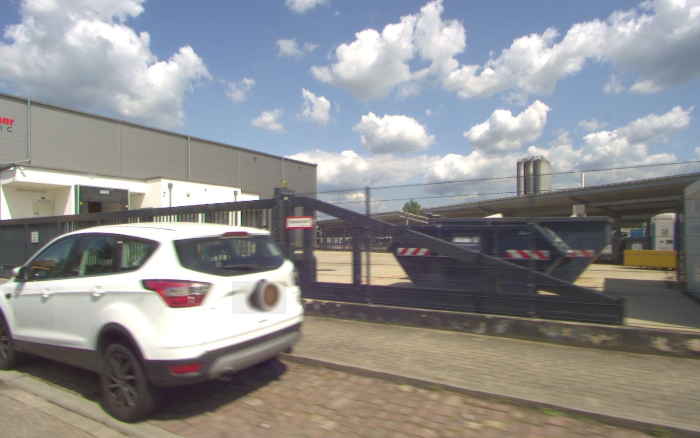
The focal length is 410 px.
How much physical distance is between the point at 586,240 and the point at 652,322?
2.19 m

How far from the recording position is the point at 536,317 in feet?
18.5

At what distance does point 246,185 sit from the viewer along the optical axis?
4307 centimetres

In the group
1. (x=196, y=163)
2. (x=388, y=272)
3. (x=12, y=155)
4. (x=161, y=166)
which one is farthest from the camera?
(x=196, y=163)

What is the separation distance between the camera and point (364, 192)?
6824 millimetres

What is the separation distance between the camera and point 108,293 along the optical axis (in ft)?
11.9

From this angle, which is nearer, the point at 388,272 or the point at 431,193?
the point at 431,193

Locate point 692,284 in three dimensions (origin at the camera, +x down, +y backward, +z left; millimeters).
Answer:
(1520, -9971, -8252)

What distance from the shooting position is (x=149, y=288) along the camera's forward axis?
3.38 meters

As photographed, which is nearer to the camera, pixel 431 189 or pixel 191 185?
pixel 431 189

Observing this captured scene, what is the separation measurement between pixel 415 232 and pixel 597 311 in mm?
2655

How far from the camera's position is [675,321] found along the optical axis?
622cm

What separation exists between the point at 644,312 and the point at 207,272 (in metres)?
7.34

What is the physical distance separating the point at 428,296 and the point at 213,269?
376 cm

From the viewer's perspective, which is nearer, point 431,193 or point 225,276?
point 225,276

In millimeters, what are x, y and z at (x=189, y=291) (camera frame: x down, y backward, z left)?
(573, -3356, 1321)

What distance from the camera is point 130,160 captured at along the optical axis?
109 feet

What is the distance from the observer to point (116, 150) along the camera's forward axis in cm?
3245

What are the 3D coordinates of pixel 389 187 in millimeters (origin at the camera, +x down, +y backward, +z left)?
(-472, -6645, -633)

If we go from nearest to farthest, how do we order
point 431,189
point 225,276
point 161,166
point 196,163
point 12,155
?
point 225,276 < point 431,189 < point 12,155 < point 161,166 < point 196,163

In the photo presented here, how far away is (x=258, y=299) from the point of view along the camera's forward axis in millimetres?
3830

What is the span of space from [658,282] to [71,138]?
3499cm

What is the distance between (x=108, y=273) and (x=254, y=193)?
36494mm
